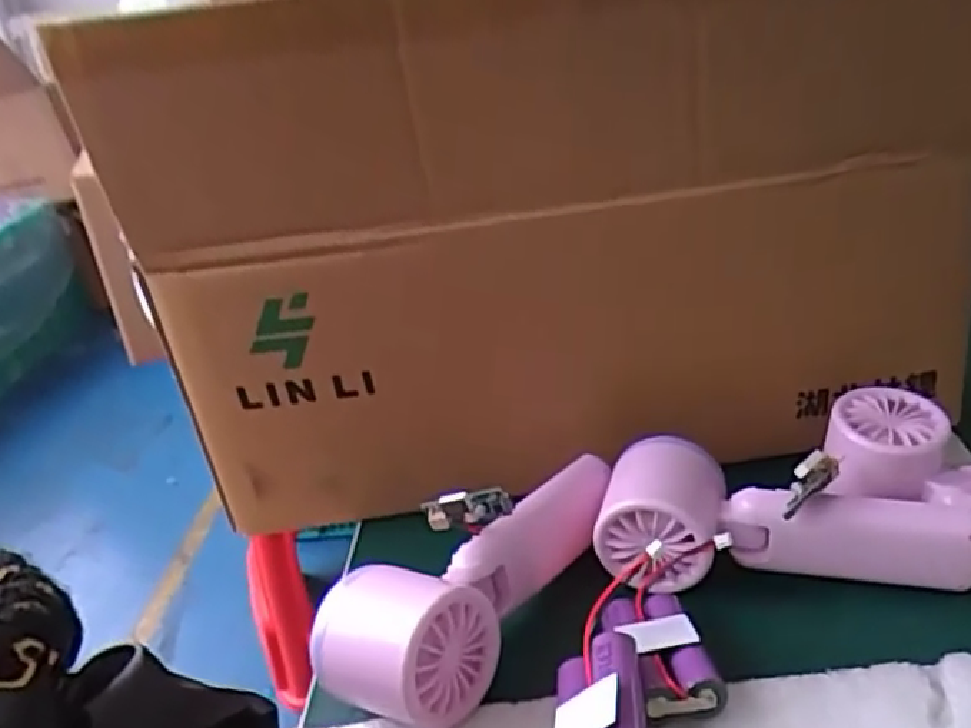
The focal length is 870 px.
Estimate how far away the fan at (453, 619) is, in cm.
37.5
